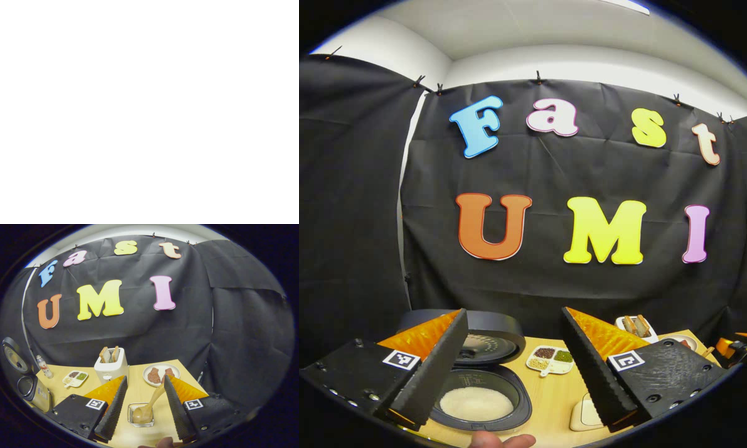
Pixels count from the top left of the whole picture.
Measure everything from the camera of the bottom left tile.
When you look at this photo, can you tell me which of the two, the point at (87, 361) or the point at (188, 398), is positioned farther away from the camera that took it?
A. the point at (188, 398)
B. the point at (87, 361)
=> B.
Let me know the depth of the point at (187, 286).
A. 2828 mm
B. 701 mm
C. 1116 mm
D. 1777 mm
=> B.
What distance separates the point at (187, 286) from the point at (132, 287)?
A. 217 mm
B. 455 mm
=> B.
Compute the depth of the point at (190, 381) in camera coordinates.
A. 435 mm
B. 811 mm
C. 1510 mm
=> A.
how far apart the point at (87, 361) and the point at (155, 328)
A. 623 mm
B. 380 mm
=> A.
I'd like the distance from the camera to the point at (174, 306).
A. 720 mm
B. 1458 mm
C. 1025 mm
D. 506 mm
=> A.
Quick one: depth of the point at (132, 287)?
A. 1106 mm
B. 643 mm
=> B.
